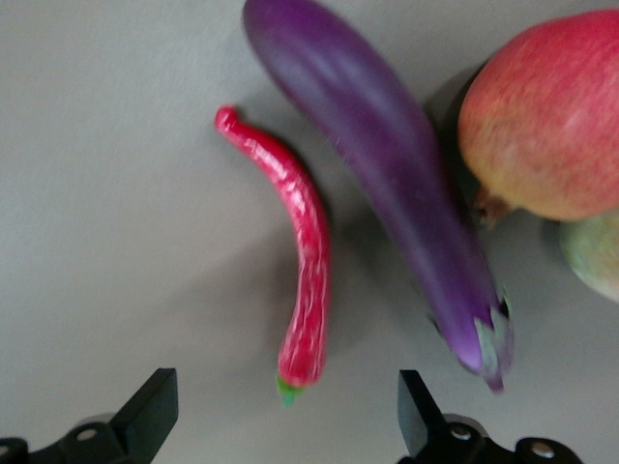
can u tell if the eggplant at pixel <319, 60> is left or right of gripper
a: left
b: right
b: right

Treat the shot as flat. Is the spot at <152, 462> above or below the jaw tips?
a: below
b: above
a: below

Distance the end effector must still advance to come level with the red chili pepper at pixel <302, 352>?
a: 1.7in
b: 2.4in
a: 1.7in

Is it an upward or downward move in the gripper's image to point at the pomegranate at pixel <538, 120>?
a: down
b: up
b: up

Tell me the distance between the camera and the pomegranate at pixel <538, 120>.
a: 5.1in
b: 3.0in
a: 5.1in

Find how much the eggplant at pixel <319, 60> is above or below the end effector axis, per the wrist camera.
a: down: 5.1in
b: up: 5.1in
b: up: 5.1in

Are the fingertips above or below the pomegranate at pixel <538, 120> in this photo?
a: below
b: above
a: below

